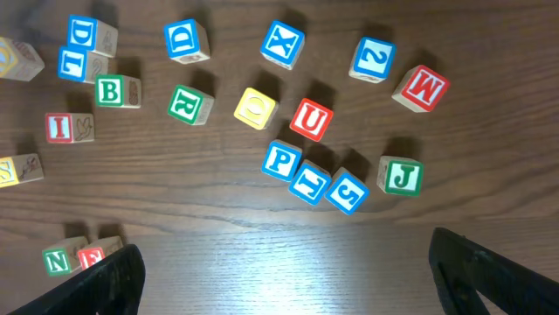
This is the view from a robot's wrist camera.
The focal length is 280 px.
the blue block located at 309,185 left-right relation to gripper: Right
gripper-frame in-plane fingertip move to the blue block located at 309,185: 2.9cm to the right; 6.1cm down
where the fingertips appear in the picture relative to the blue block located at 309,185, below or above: Below
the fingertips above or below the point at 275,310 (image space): Above
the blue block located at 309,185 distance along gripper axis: 15.4cm
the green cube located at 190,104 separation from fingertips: 20.6cm
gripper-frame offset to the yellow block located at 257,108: 1.9cm to the left; 0.4cm up; 18.0cm forward
